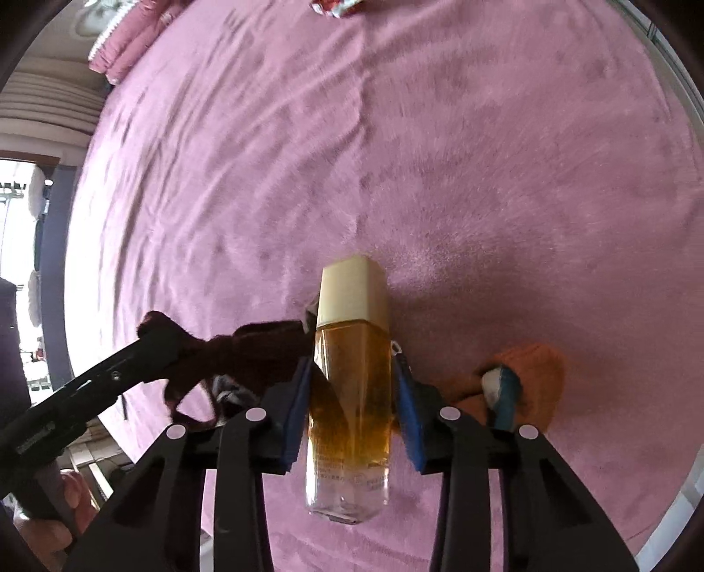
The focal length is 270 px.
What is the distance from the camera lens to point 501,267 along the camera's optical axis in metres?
0.135

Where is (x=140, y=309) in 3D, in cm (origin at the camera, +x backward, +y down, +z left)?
(-29.6, 1.9, 29.6)

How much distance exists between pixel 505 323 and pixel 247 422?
137mm

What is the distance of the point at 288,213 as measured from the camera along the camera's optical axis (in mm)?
190

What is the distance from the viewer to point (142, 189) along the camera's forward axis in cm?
30.6

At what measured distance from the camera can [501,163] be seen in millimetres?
131

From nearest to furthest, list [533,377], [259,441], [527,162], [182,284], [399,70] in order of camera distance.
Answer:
[259,441] → [533,377] → [527,162] → [399,70] → [182,284]

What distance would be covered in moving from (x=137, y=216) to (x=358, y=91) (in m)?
0.368

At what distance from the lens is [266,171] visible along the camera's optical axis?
19.9 centimetres

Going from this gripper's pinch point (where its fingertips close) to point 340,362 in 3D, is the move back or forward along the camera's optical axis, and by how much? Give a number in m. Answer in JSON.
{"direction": "back", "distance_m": 0.019}

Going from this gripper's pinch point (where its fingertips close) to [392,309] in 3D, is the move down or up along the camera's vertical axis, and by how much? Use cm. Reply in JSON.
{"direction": "up", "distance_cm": 2.8}

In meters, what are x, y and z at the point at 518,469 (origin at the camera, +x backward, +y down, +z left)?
(-0.053, 0.048, -0.047)

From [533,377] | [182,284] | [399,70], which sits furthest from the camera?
[182,284]

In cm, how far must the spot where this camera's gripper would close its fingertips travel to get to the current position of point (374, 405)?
2.9

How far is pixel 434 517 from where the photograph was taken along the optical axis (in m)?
0.144

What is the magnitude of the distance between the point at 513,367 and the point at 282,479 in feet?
0.704

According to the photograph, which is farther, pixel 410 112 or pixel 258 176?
pixel 258 176

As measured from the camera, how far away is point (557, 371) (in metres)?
0.101

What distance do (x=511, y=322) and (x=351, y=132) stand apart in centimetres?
16.3

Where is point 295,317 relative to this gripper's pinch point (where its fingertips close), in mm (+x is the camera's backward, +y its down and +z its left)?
(-59, -21, 41)

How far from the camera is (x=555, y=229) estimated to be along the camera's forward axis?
120 millimetres

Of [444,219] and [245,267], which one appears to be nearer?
[444,219]

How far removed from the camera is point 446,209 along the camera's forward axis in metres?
0.146

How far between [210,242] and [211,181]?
0.065m

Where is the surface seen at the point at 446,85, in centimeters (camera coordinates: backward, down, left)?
(-13.8, -14.8, -6.8)

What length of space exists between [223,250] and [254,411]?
7.10 inches
